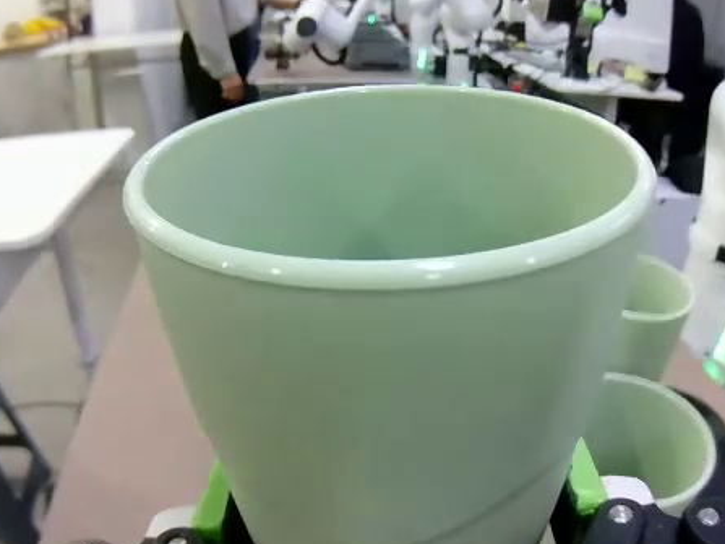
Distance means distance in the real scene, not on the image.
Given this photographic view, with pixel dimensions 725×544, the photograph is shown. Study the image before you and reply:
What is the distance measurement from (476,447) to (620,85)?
225.9 cm

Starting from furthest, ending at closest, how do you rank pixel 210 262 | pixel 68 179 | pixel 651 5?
1. pixel 651 5
2. pixel 68 179
3. pixel 210 262

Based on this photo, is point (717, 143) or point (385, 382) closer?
point (385, 382)

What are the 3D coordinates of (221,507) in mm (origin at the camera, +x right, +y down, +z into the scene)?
(-27, 46, 108)

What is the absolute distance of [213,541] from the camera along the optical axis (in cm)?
10.1

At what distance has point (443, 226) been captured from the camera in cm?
12.8

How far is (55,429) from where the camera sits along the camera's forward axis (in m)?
1.544

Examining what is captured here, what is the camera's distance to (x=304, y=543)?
0.293ft

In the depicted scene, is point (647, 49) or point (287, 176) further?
point (647, 49)

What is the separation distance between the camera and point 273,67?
2021 mm

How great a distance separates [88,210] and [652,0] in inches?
112.81

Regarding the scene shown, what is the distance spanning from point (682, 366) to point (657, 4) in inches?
68.85

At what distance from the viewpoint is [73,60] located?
2.989 meters

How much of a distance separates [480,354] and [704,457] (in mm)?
232

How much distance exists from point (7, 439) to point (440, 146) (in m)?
1.602

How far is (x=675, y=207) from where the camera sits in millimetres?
1903

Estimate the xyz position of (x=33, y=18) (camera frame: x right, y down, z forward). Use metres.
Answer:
(-2.673, -2.006, 3.948)

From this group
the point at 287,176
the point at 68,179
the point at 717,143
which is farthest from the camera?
the point at 68,179

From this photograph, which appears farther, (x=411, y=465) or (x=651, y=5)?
(x=651, y=5)

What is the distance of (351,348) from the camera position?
0.061 meters

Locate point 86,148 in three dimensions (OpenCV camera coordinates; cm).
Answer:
(-58.6, -25.6, 114.4)

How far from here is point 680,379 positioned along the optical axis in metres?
0.509

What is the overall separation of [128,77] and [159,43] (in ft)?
1.795
